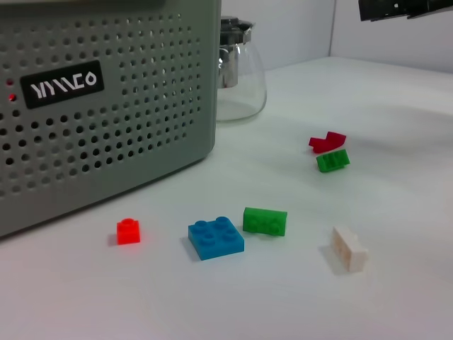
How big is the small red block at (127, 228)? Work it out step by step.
Actual span ≈ 1.7 cm
Endpoints: (127, 219), (129, 243)
Apparent span = √((129 - 127)² + (243 - 219)²) = 24 px
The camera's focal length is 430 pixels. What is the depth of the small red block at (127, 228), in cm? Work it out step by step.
Depth = focal length · actual span / apparent span = 430 · 1.7 / 24 = 30.5 cm
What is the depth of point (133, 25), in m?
0.324
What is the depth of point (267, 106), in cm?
63.3
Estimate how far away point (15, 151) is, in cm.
28.8
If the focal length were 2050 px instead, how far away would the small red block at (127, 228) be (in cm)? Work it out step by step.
Depth = focal length · actual span / apparent span = 2050 · 1.7 / 24 = 145.2 cm
